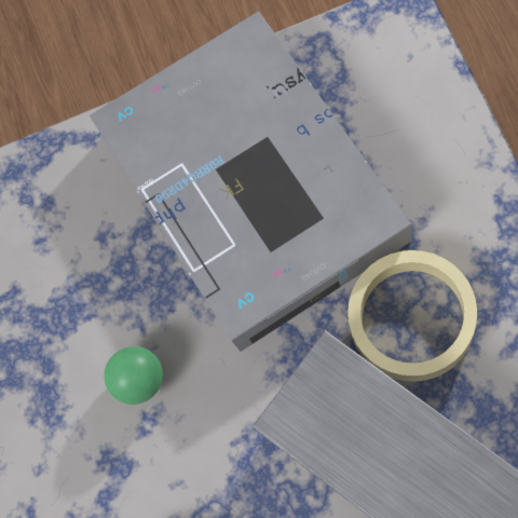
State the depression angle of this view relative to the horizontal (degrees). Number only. 72
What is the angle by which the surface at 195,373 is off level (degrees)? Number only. 0
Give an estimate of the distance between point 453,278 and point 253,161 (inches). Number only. 7
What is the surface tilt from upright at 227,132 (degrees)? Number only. 90
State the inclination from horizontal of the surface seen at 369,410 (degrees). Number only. 0
